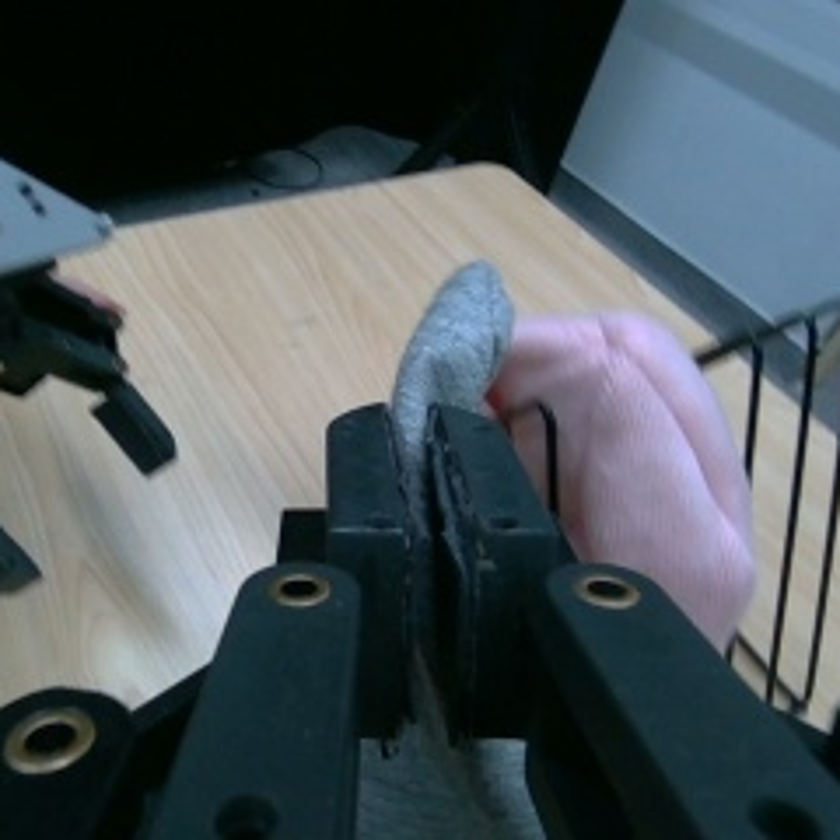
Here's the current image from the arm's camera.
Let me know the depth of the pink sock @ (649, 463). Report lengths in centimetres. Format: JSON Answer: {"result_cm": 22.4}
